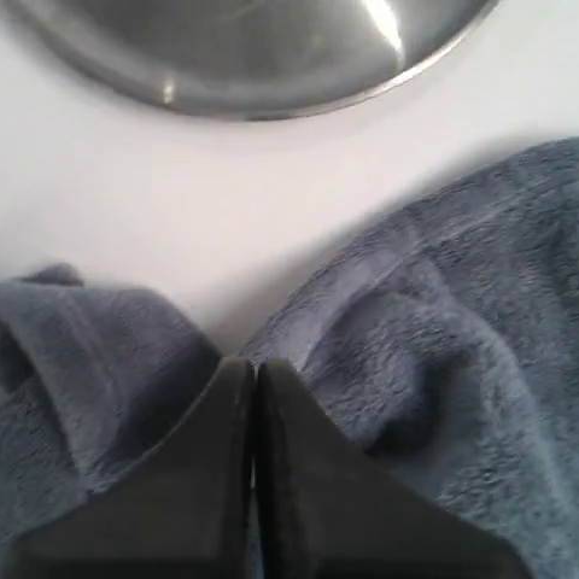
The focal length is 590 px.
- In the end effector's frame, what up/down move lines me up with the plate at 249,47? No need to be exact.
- up: 7 cm
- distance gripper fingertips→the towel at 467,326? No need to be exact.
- 12 cm
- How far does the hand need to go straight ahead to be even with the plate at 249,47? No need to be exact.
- 18 cm
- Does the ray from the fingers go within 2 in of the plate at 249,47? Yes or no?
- no
